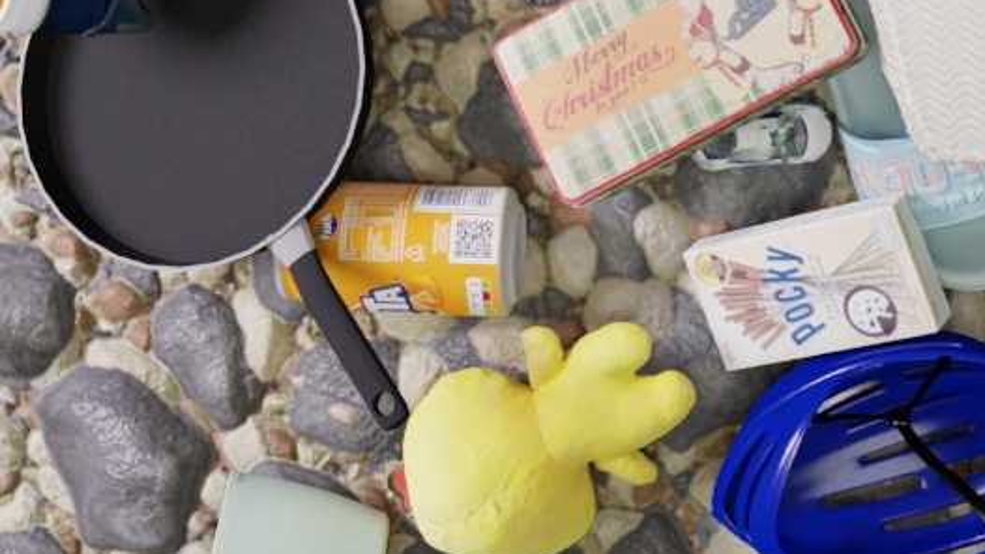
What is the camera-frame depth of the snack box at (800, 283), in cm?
103.5
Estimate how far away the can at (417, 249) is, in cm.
104.7
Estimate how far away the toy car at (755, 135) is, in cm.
105.2
